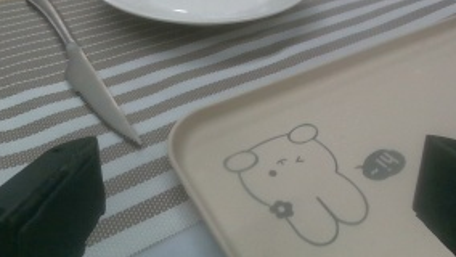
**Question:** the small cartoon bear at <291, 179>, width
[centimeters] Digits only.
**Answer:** 7.0

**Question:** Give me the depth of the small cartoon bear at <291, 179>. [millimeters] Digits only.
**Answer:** 200

